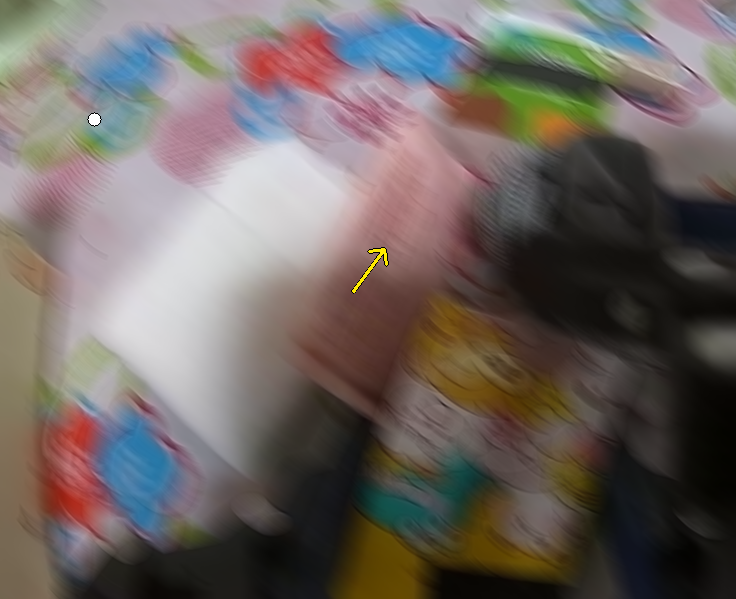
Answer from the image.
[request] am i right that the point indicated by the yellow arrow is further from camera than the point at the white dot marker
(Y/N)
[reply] N
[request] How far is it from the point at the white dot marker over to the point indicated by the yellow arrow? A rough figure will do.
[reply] 211 mm
